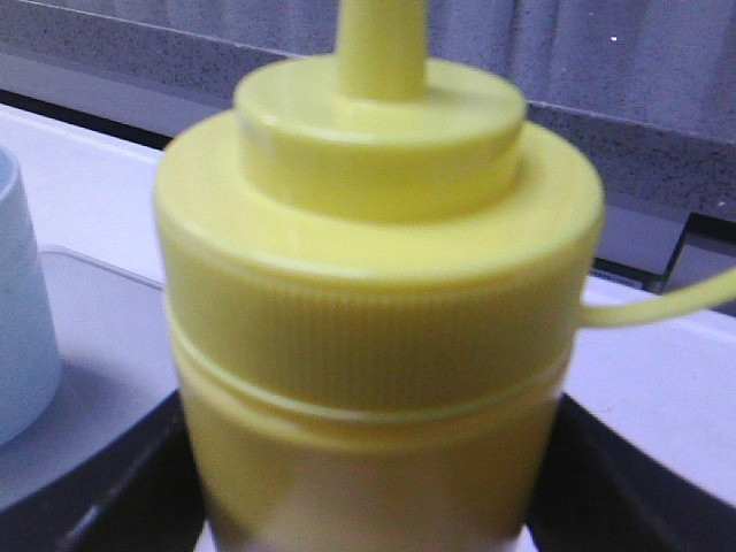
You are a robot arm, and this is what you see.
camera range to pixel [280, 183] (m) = 0.07
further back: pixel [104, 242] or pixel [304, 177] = pixel [104, 242]
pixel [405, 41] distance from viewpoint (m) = 0.07
